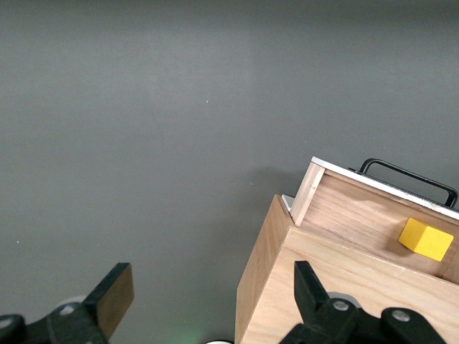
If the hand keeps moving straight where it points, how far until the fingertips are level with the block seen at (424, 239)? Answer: 28.6 cm.
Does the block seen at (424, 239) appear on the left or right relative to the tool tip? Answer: Right.
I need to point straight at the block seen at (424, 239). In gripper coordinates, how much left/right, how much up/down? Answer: Right: 32.9 cm, down: 7.0 cm.
